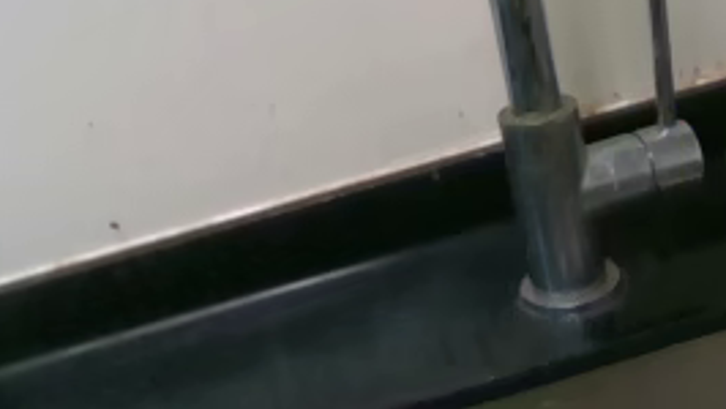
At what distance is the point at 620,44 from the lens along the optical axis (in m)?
0.513

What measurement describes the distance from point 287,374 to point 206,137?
14.6 centimetres

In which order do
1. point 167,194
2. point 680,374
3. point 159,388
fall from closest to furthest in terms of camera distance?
point 680,374 < point 159,388 < point 167,194

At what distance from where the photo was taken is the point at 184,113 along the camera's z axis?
0.503 m

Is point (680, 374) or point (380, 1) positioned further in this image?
point (380, 1)

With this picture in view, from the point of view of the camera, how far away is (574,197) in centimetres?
41.6

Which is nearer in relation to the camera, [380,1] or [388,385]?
[388,385]

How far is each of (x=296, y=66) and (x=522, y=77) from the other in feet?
0.477

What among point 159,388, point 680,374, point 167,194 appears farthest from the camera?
point 167,194

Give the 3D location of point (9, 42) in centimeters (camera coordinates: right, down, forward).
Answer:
(-18.5, -8.6, 48.2)

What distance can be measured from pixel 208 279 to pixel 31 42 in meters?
0.161

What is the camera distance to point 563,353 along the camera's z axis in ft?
1.315

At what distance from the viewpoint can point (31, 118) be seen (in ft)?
1.630

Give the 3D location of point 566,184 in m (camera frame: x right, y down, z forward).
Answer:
(0.095, -0.009, 0.412)

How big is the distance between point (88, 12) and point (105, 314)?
0.568ft

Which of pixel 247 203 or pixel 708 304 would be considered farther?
pixel 247 203

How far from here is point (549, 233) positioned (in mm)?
424

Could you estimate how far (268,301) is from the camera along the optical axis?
0.525m

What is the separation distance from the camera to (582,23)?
507 millimetres

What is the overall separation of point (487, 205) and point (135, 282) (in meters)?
0.209

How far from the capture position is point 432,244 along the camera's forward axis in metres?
0.530

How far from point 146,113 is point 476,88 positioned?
0.186 meters

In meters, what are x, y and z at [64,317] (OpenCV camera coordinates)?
(-0.172, 0.066, 0.527)
